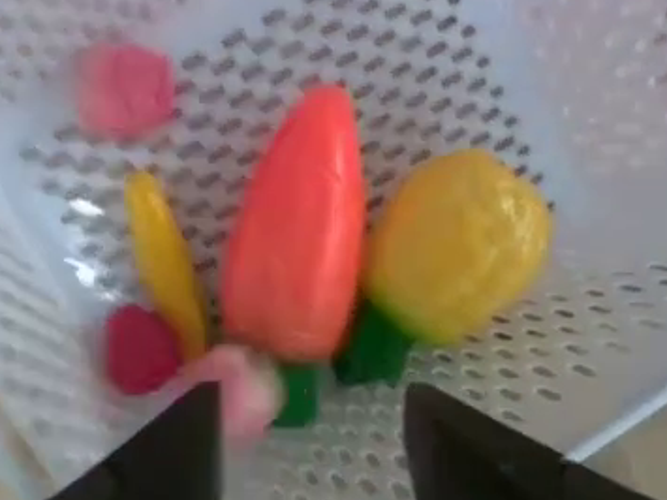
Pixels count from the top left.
### For the red berry, what's the left/right correction for the gripper? (Unit: millimeters) Roughly is fine.
48 left

### What planar move lines the claw up with the yellow slice, no forward motion? (Unit: millimeters) Roughly is fine.
42 left, 5 up

### Please report the distance between the fingertips and the yellow lemon. (Unit: millimeters) Roughly is fine. Leave out the unit.
75

### Tell me the along-axis distance from the gripper's tips to the yellow slice. (Unit: millimeters) Roughly is fine. Leave out the unit.
77

### As the gripper's camera sees it, which way, up or down, to aim at the orange carrot?
up

### After a 30 mm push forward along its pointing axis, is the end effector still shy of the red berry? Answer yes or no.
Yes

